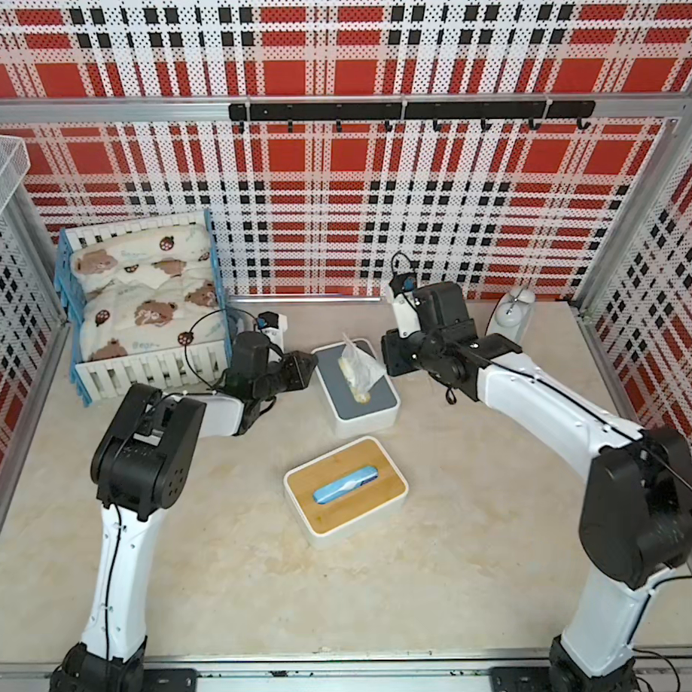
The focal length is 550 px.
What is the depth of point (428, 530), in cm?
91.2
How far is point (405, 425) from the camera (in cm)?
103.5
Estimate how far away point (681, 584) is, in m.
0.855
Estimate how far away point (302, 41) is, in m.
0.851
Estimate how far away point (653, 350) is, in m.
1.051
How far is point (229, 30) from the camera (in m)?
0.836
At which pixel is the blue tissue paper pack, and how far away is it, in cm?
(330, 491), 89.9 cm
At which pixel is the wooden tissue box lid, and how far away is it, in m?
(330, 490), 0.900 m
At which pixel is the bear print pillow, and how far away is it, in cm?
(154, 289), 114.5 cm
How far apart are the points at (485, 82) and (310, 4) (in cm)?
30.9
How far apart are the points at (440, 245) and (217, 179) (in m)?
0.491
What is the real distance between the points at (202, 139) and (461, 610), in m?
0.891
